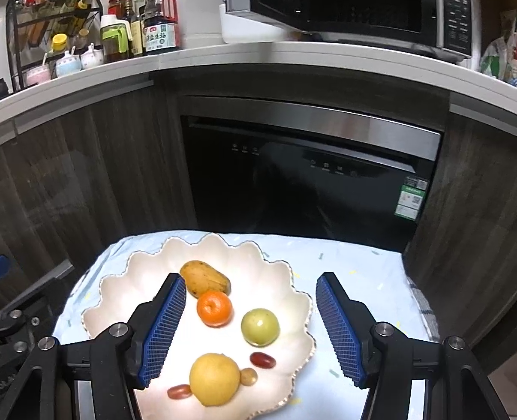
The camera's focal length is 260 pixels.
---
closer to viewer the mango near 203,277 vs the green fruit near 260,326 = the green fruit
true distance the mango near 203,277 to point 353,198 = 31.6 centimeters
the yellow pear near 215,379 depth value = 22.4 centimeters
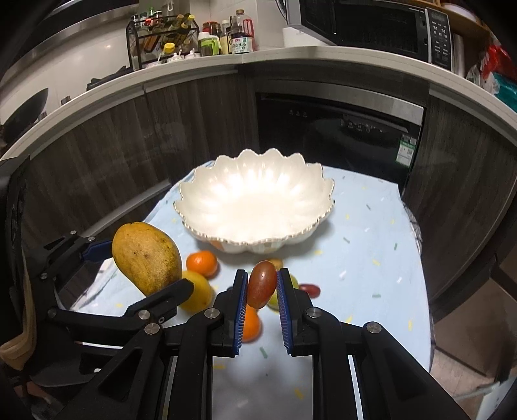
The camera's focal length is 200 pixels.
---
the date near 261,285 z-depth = 11.0 centimeters
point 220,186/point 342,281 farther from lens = point 220,186
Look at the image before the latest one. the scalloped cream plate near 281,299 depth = 33.0 centimeters
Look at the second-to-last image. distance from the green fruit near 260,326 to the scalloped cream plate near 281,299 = 5.4 centimeters
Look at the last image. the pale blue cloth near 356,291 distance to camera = 24.6 centimeters
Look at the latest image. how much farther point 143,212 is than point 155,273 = 48.9 centimeters
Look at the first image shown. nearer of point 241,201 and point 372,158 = point 372,158
